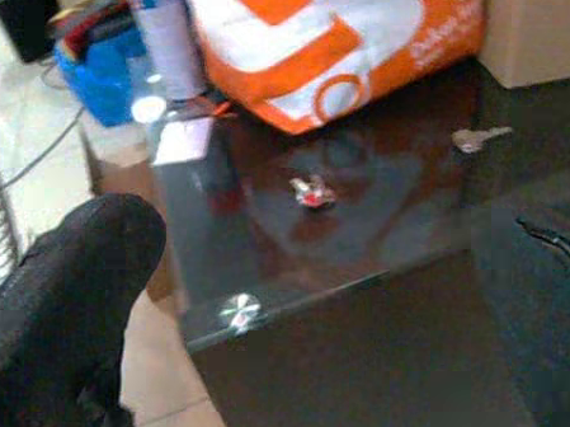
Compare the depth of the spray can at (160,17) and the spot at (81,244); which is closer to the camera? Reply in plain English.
Looking at the spray can at (160,17) and the spot at (81,244), what sits nearer the lens is the spot at (81,244).

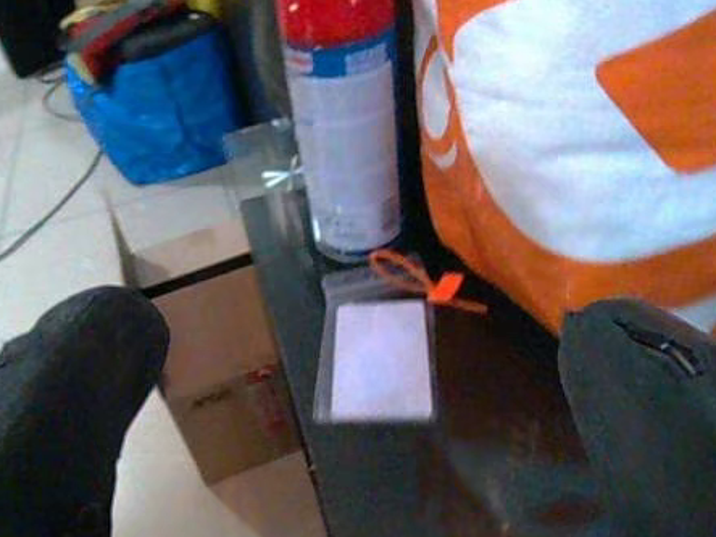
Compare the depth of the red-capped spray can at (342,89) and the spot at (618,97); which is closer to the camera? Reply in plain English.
Looking at the red-capped spray can at (342,89) and the spot at (618,97), what sits nearer the lens is the spot at (618,97).

